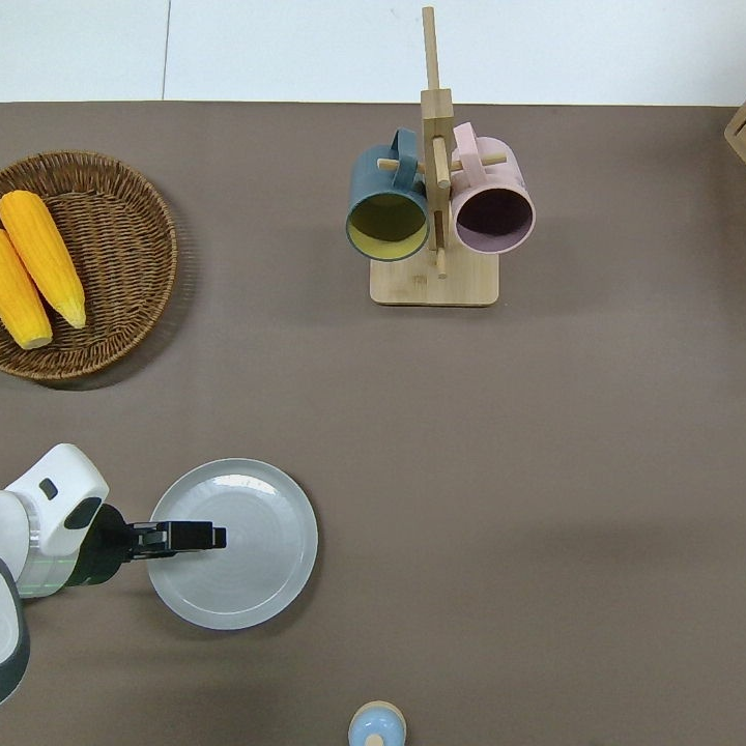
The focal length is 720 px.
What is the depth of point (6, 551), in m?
0.546
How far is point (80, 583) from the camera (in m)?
0.636
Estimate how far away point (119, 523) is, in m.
0.656
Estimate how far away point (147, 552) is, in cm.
68.7
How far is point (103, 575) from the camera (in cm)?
64.4
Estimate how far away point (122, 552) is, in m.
0.651
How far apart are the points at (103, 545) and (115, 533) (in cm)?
1.7
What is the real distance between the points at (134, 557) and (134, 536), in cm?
3.1
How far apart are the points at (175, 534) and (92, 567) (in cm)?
7.2
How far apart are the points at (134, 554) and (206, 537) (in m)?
0.066
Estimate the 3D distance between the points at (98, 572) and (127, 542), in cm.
3.4
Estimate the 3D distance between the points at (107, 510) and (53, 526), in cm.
8.1
